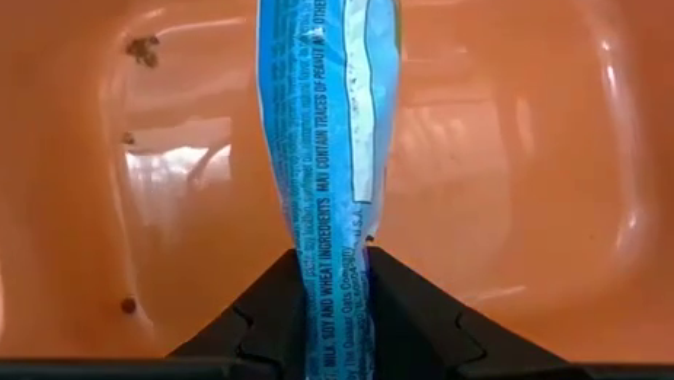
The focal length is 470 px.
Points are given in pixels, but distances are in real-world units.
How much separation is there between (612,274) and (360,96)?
195 millimetres

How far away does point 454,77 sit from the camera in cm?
22.4

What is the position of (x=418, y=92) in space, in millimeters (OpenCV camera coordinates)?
(36, -44, 219)

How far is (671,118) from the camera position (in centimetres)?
23.0

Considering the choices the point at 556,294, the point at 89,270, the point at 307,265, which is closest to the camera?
the point at 307,265

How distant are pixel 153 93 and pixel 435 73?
0.414 ft

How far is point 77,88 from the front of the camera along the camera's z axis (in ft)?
0.56

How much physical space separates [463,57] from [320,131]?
0.515 feet

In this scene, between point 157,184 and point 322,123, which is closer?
point 322,123

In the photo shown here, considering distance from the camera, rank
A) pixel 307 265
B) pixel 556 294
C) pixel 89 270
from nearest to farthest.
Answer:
pixel 307 265 < pixel 89 270 < pixel 556 294

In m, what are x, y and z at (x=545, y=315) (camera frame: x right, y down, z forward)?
(0.093, 0.056, 0.221)

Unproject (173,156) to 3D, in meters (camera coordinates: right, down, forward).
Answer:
(-0.067, -0.014, 0.188)

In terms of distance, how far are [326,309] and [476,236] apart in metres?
0.15

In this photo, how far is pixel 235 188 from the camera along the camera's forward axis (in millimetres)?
194

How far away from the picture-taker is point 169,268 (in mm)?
184

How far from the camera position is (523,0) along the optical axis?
235 millimetres

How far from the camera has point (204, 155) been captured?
19.1 cm

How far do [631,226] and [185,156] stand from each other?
0.695 feet

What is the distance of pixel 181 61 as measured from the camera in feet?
0.62

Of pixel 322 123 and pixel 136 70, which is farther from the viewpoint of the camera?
pixel 136 70

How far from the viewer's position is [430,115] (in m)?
0.22

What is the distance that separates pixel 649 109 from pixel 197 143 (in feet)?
0.70
